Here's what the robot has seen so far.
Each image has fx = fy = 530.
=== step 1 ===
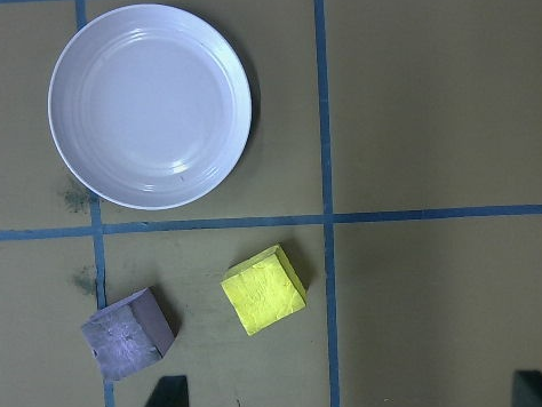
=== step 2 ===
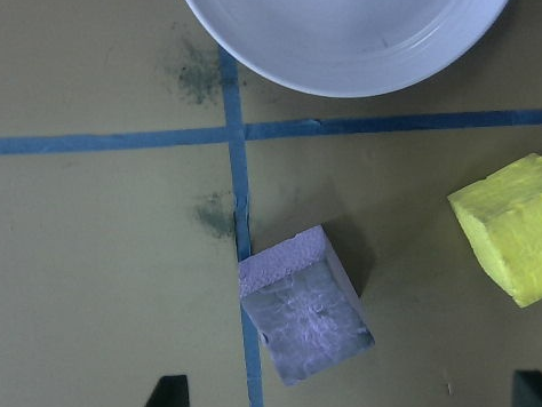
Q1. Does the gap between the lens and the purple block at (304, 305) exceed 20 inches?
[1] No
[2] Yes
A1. 1

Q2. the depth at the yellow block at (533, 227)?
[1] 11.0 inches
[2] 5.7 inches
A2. 1

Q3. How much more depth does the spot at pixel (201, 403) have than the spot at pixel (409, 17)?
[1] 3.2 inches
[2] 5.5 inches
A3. 1

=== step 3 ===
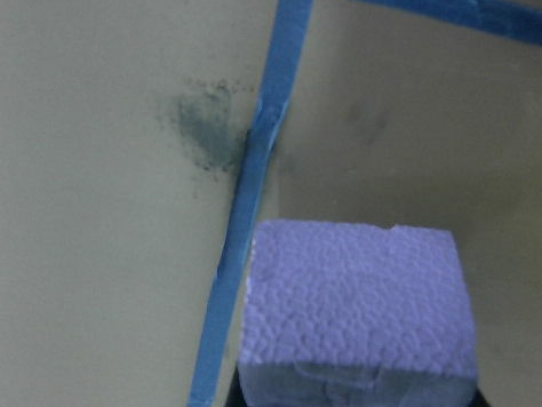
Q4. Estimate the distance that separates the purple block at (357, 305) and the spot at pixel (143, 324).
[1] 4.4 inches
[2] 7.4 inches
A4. 1

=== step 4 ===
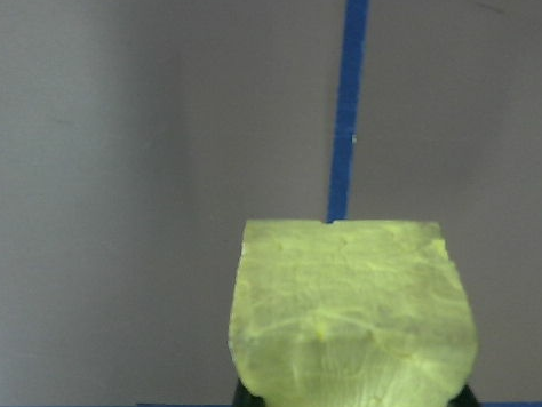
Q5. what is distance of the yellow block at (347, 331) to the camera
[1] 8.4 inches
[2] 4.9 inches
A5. 2

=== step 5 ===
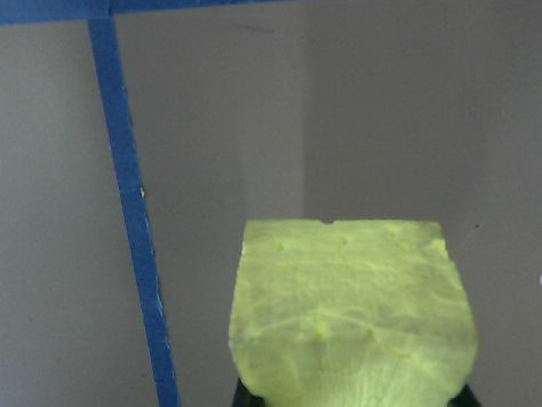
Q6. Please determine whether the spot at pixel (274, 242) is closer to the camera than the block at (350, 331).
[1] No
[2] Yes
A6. 1

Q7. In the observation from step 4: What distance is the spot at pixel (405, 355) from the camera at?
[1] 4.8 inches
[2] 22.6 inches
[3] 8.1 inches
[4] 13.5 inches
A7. 1

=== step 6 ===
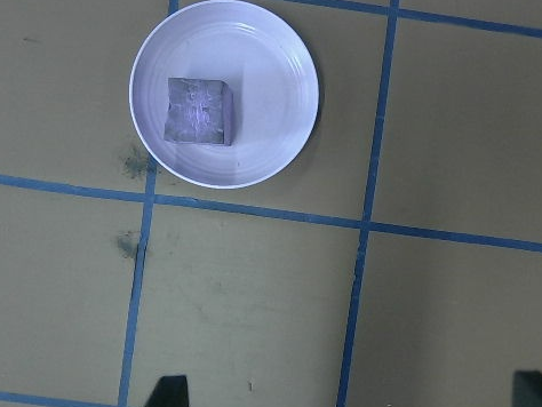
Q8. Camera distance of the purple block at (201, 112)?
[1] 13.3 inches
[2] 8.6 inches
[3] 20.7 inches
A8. 3

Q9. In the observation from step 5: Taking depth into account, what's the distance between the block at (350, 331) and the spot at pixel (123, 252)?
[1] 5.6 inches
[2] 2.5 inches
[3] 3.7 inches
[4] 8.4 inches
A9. 1

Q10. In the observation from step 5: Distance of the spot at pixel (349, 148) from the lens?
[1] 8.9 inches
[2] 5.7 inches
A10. 1

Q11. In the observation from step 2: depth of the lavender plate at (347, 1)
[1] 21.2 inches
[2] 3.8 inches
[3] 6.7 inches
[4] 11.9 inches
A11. 4

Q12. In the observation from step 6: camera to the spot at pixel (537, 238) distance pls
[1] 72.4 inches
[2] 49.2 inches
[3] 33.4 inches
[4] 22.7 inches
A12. 4

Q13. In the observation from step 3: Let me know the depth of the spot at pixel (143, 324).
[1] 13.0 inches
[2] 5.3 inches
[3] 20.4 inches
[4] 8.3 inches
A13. 4

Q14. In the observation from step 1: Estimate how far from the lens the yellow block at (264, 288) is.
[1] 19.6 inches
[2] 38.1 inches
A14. 1

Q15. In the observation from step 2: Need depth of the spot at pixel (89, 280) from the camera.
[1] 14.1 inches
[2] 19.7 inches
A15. 1

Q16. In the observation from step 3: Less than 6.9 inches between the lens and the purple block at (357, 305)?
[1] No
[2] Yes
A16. 2

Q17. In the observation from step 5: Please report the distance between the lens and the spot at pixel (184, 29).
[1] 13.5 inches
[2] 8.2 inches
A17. 2

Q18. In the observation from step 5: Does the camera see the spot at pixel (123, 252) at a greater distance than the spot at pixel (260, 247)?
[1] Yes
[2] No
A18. 1

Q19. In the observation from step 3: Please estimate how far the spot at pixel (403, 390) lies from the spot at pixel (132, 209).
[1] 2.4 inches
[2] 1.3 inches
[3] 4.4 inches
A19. 3

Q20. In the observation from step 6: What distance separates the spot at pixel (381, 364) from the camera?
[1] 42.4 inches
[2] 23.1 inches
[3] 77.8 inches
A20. 2

